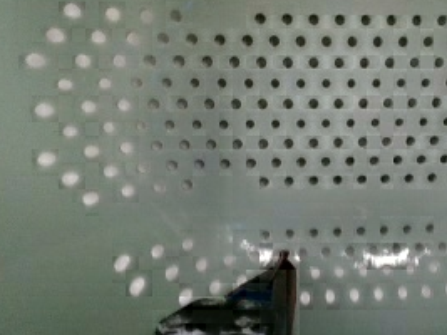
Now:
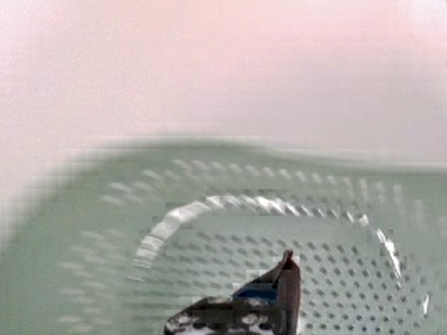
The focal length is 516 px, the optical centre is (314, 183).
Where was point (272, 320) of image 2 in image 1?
on the gripper
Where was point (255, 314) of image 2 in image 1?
on the gripper
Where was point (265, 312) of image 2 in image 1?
on the gripper
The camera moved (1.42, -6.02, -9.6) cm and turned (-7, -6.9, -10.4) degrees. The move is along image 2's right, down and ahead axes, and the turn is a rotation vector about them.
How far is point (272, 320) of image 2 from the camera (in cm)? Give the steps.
Match in image 1: it moves with the camera, so can't triangulate
Depth by eye ~ 11.5 cm
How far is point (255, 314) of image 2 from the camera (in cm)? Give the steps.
Match in image 1: it moves with the camera, so can't triangulate
Depth by eye ~ 11.9 cm
